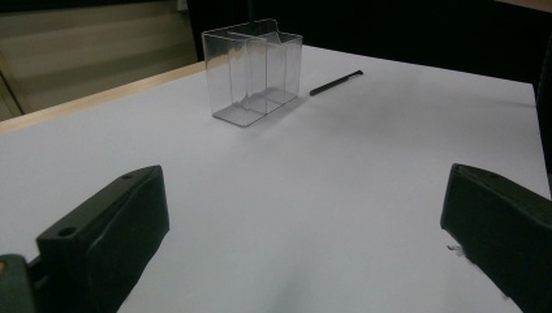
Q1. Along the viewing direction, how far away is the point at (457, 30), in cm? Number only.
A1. 71

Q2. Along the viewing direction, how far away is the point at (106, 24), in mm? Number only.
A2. 1328

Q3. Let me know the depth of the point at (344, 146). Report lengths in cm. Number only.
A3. 31

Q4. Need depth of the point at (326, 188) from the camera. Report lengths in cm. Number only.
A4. 26

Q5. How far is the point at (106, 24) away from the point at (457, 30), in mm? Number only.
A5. 1442

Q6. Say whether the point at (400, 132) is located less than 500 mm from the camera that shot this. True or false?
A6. true

